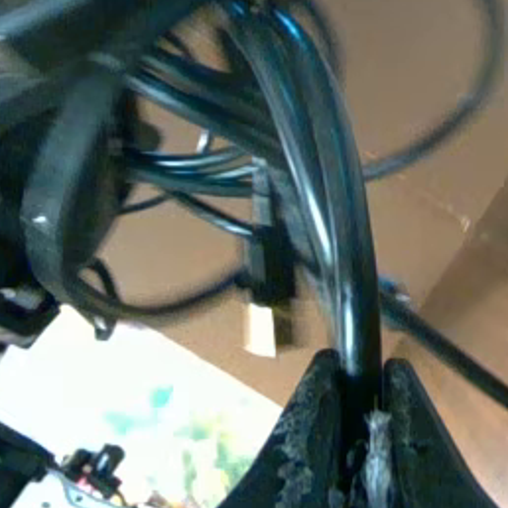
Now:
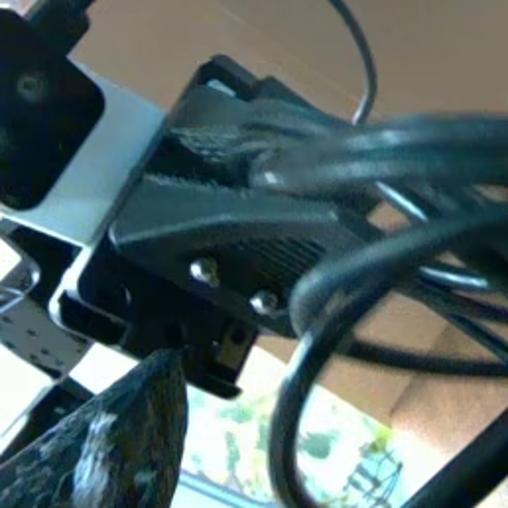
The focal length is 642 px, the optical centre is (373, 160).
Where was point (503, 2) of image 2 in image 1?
[457, 18]
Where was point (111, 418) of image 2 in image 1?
on the gripper
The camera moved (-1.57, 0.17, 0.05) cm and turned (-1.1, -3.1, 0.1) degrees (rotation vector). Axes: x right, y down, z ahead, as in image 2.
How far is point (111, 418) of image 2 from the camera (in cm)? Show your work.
In image 1: it moves with the camera, so can't triangulate
Depth ~ 7.2 cm
